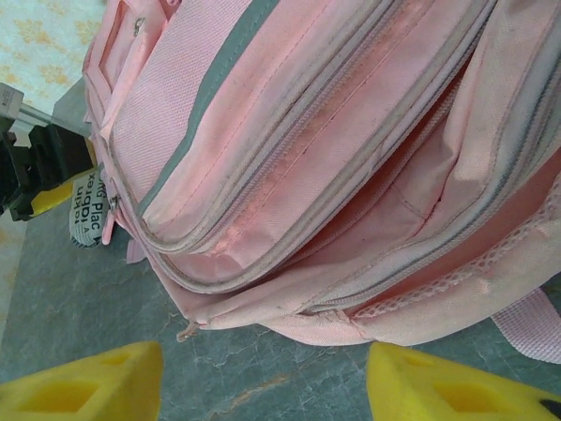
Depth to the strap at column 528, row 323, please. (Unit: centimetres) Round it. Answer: 16 centimeters
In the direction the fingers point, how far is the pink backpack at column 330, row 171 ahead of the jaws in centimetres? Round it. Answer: 9 centimeters
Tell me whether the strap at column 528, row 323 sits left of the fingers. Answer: no
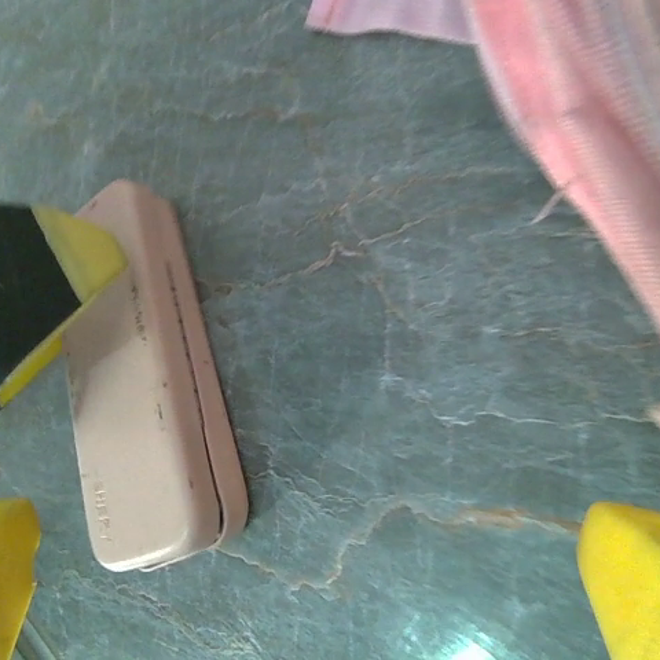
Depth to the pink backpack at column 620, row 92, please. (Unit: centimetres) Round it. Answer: 10 centimeters
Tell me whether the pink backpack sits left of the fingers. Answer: no
